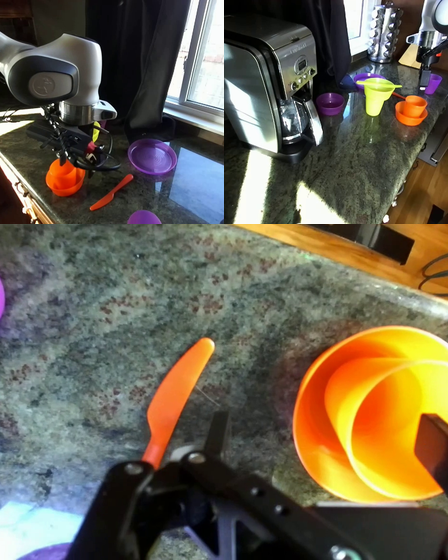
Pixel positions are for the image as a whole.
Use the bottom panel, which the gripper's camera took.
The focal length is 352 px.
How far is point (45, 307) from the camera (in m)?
0.234
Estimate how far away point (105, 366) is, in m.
0.246
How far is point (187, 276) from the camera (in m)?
0.237
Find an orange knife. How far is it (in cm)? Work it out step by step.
Location: (171, 399)
Edge pixels: (156, 391), (185, 404)
Size in the image = sqrt((185 - 156)^2 + (404 - 391)^2) = 32 px
Actual size ≈ 2.2 cm
Depth = focal length * actual size / size in the image = 352 * 2.2 / 32 = 24.2 cm
